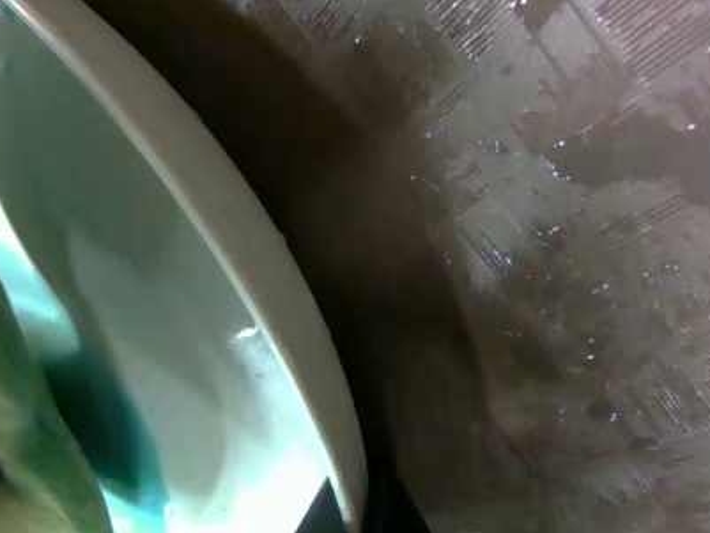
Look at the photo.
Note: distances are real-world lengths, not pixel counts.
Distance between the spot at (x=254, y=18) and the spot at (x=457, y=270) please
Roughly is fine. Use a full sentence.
The straight-line distance between the spot at (x=254, y=18) and the spot at (x=457, y=270) is 40 mm.
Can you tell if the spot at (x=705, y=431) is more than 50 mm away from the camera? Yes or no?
Yes
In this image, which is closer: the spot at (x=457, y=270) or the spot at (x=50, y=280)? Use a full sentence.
Out of the spot at (x=457, y=270) and the spot at (x=50, y=280), closest to the camera is the spot at (x=457, y=270).
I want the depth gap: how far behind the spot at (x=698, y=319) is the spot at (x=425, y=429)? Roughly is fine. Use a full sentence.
Measured from the camera, the spot at (x=425, y=429) sits behind the spot at (x=698, y=319) by 25 mm.
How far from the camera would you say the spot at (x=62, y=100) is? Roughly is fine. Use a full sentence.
The spot at (x=62, y=100) lies at roughly 89 mm from the camera.
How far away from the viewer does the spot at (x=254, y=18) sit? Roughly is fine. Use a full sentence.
In camera coordinates, the spot at (x=254, y=18) has a depth of 72 mm.
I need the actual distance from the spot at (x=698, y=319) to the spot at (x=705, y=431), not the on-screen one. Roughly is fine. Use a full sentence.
The spot at (x=698, y=319) and the spot at (x=705, y=431) sit about 15 mm from each other.
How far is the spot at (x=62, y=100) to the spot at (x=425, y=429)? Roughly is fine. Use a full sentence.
Going straight from the spot at (x=62, y=100) to the spot at (x=425, y=429) covers 75 mm.
